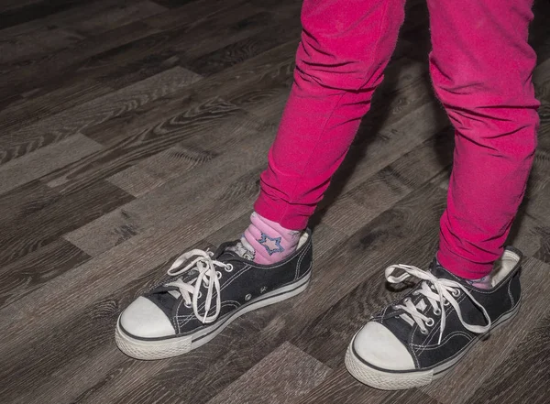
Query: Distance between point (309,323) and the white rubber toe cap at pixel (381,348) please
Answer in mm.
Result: It comes to 112 mm.
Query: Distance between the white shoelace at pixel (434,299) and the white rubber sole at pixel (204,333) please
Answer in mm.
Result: It comes to 235 mm.
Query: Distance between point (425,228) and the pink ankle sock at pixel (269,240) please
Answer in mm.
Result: It comes to 269 mm.
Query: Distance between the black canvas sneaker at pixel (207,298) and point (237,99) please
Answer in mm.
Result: It comes to 570 mm.
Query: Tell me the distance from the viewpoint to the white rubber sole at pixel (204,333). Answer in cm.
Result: Estimated at 129.5 cm.
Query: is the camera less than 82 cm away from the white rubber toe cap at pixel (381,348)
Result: Nope.
